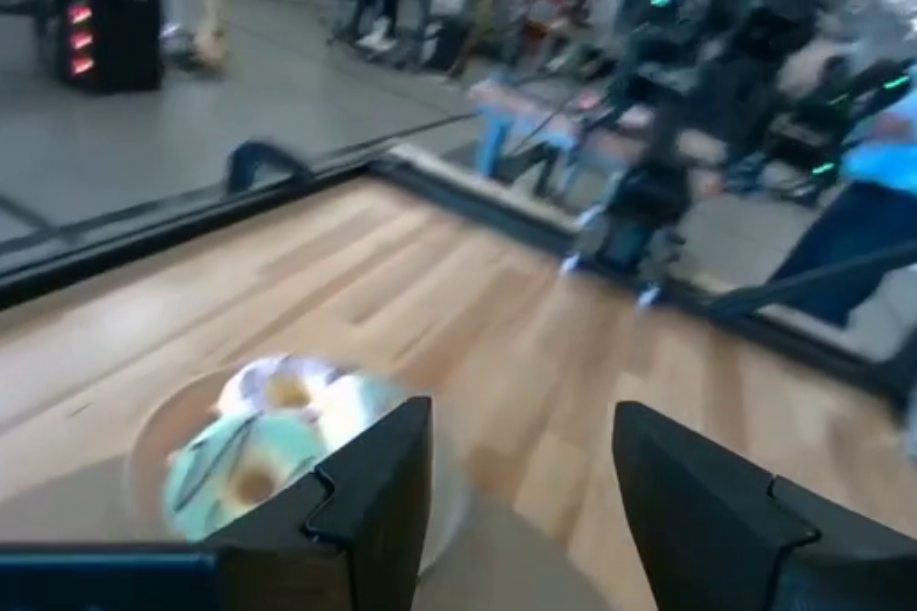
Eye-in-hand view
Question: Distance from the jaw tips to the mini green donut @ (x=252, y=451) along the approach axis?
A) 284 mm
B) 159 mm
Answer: B)

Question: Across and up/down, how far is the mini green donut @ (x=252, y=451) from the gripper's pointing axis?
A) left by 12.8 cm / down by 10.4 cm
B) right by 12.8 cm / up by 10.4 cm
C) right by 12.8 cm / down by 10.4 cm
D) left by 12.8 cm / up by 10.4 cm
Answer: A)

